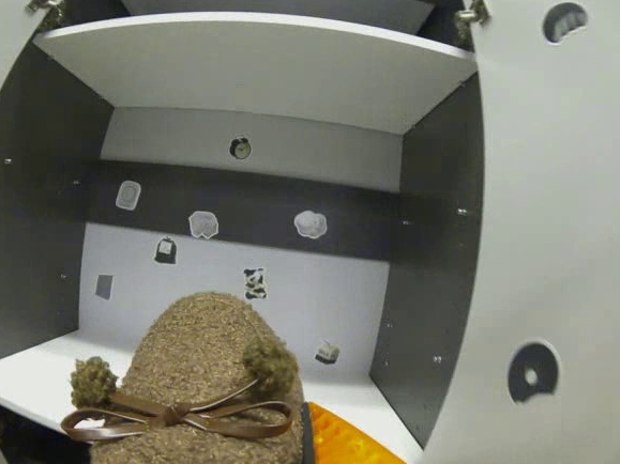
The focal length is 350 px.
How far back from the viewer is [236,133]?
0.529 meters

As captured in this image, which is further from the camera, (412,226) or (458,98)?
(412,226)

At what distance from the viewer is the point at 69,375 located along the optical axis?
0.312 meters

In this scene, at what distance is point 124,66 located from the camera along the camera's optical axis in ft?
1.118

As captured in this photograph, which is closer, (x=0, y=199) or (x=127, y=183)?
(x=0, y=199)

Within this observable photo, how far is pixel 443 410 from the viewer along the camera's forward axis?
22.3cm

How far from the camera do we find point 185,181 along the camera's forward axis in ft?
1.715

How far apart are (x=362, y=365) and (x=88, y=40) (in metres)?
0.652

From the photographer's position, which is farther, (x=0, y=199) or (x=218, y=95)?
(x=218, y=95)

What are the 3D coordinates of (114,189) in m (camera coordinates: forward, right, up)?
(0.505, -0.329, 0.084)

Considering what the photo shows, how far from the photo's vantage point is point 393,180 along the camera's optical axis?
0.546 meters

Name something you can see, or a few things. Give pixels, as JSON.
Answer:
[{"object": "brown fuzzy shoe", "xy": [201, 383]}]

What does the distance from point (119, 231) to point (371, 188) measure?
42.4 centimetres

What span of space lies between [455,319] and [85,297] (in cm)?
56.2

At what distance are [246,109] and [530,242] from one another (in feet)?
1.514

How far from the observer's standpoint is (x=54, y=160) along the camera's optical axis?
362 mm

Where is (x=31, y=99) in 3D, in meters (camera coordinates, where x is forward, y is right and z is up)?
(0.276, -0.327, 0.185)

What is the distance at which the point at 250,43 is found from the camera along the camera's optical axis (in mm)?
303
